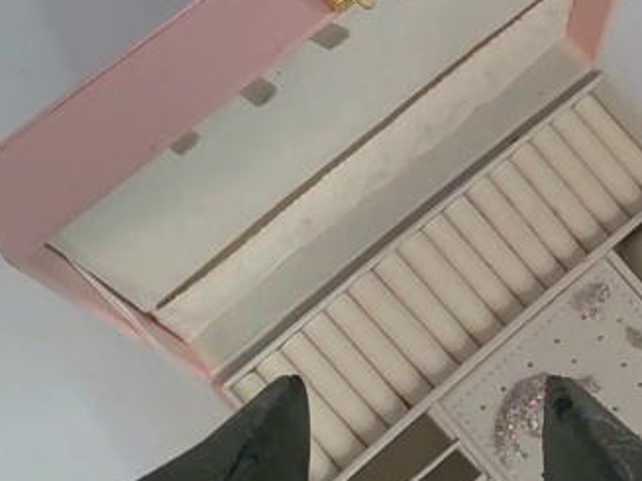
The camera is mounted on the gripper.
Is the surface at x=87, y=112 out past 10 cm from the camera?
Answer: yes
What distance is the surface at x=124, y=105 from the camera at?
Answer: ~21.5 cm
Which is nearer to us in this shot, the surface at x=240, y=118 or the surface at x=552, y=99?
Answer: the surface at x=240, y=118
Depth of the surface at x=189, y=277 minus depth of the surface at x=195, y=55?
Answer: ~10.6 cm
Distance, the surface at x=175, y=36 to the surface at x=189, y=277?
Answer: ~12.3 cm
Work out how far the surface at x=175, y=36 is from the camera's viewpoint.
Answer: ~21.8 cm
